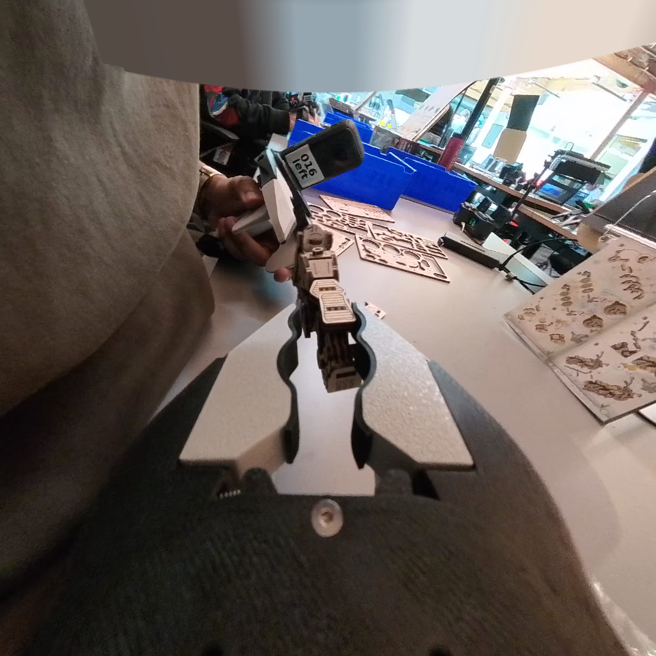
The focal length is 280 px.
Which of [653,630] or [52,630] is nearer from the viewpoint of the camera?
[52,630]

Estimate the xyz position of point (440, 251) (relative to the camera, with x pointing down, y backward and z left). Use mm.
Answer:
(-163, -584, -239)

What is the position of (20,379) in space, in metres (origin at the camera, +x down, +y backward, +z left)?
(0.019, -0.100, 0.111)

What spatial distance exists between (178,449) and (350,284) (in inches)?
12.52

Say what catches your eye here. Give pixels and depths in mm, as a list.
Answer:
- grey table [443, 319]: 372 mm
- part-built wooden model [328, 319]: 123 mm
- printed sheet [585, 330]: 344 mm

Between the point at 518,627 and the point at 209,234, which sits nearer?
the point at 518,627

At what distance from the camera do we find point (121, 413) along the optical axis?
151 mm

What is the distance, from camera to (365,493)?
17.2cm

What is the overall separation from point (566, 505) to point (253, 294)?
319 millimetres

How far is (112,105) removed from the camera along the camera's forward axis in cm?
12.2

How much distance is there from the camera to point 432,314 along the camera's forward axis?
371mm

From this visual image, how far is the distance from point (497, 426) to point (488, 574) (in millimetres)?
36

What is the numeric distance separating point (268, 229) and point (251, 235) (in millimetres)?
18

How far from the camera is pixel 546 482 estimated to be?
0.22 meters

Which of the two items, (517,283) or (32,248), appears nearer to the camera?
(32,248)

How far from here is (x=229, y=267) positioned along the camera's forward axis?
12.20 inches

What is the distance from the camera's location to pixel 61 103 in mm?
103

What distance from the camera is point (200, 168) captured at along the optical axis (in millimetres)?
300
